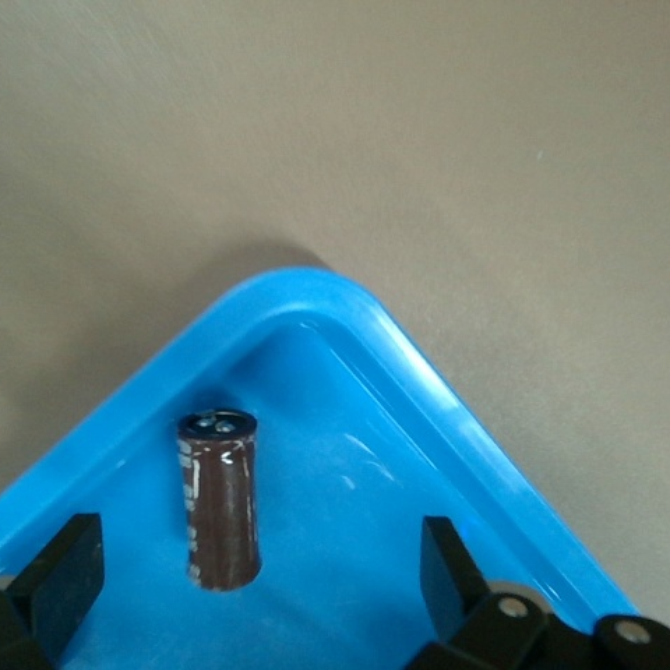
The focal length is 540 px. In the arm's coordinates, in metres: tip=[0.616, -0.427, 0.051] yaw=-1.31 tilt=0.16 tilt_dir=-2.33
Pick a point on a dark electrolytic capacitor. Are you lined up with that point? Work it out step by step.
Dark electrolytic capacitor: at (219, 497)
Spot straight below the gripper: (260, 500)
Error right in the picture ≈ -0.014 m
Error up in the picture ≈ 0.006 m
Picture right, in the arm's axes = (cos(yaw), sin(yaw)) = (cos(-1.31), sin(-1.31)) = (0.258, -0.966)
Picture up, in the arm's axes = (-sin(yaw), cos(yaw)) = (0.966, 0.258)
Move = error right × picture right + error up × picture up = -0.014 × (0.258, -0.966) + 0.006 × (0.966, 0.258) = (0.002, 0.015) m
Target = tip + move = (0.616, -0.427) + (0.002, 0.015) = (0.618, -0.412) m
Length of the move = √(0.002² + 0.015²) = 0.015 m
Lined up (within 0.02 m)? 0.015 < 0.02, so yes
